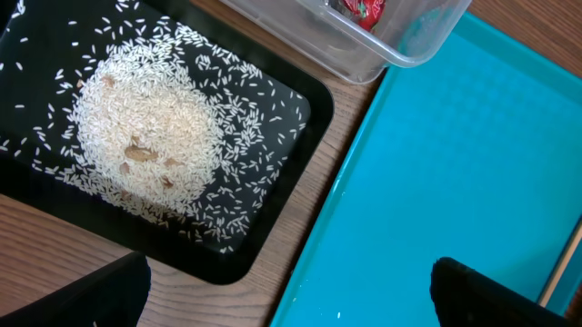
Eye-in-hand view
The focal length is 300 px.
right of the claw: the small brown food scrap seen at column 138, row 153? (yes/no) -> No.
gap between jaw tips and the black tray seen at column 27, row 185 (centimeters)? No need to be exact. -> About 25 cm.
How far apart are the jaw tips and the teal tray seen at column 457, row 186 (centimeters)? No need to be exact. -> About 27 cm.
